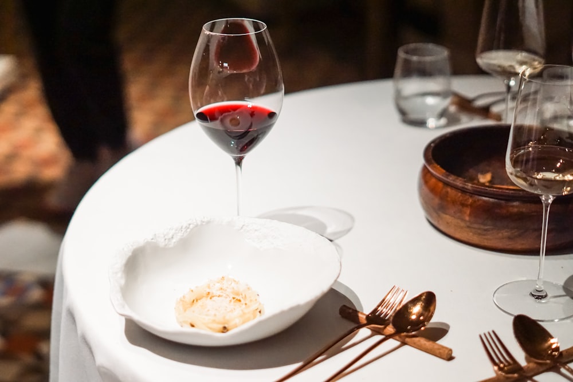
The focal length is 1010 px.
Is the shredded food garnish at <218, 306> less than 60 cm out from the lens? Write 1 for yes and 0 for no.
0
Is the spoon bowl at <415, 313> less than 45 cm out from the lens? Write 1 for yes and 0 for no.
0
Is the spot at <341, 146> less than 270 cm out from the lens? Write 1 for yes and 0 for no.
1
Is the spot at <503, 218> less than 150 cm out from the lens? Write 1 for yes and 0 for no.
1
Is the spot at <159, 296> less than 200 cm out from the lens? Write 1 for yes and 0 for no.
1
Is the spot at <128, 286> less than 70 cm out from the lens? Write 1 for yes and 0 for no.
0
